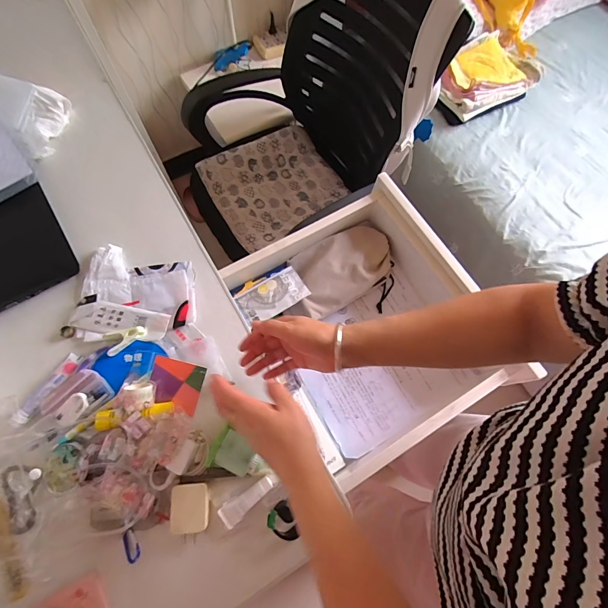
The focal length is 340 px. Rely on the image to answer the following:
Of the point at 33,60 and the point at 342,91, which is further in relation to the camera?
the point at 342,91

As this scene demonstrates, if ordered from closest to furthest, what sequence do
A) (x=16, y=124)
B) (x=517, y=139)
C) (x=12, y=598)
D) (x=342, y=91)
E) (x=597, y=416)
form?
(x=597, y=416) < (x=12, y=598) < (x=16, y=124) < (x=342, y=91) < (x=517, y=139)

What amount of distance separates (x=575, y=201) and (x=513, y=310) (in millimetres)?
989

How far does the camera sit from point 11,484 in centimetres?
45.4

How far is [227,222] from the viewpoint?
3.375ft

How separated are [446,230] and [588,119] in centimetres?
64.9

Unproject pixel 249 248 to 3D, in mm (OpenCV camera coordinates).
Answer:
(-157, -159, 987)

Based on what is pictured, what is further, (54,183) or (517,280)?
(517,280)

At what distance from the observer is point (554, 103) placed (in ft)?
3.901

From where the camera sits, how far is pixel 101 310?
0.532 m

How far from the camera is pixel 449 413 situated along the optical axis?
549 millimetres

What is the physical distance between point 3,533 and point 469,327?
24.55 inches

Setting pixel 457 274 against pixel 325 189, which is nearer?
pixel 457 274

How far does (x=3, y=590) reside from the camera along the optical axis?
1.371 feet

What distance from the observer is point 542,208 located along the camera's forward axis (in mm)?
1048

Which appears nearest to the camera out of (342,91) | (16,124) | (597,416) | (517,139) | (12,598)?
(597,416)

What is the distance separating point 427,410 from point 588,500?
1.528 ft

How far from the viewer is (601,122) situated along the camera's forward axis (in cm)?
116.5

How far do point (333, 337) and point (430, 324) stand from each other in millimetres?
109

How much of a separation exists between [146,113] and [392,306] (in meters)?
1.155

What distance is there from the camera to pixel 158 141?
134.6cm

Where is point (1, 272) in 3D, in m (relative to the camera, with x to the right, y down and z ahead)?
(-0.471, -0.048, 0.533)

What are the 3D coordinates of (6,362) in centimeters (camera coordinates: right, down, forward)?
(-44.1, 8.7, 50.9)
